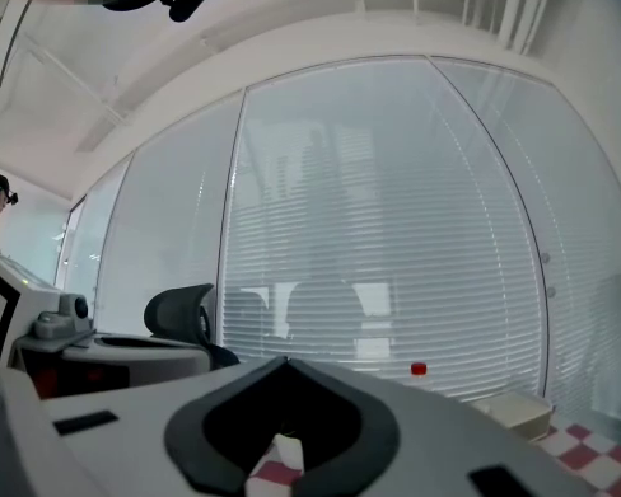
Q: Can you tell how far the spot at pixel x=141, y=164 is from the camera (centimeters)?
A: 104.1
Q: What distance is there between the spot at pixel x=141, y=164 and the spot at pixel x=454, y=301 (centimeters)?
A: 186.7
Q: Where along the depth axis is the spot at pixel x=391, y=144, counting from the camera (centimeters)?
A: 64.7
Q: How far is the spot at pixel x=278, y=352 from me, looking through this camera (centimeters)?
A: 52.1
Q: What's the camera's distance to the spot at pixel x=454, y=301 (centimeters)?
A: 46.0
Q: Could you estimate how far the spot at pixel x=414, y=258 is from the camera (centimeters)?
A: 52.2
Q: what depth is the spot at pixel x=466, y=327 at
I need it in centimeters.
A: 43.1
